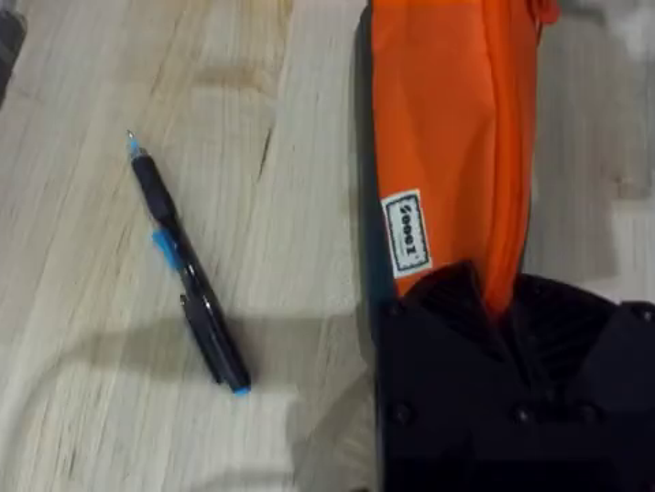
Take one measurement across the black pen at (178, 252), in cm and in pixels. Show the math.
Real size ≈ 14.7 cm
Edges: (129, 131), (236, 394)
Apparent size = √((236 - 129)² + (394 - 131)²) = 284 px
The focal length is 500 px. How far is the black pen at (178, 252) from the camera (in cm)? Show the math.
Depth = focal length × real size / apparent size = 500 × 14.7 / 284 = 25.9 cm
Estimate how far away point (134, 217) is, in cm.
25.1
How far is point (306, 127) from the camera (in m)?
0.279
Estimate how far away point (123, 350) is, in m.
0.234
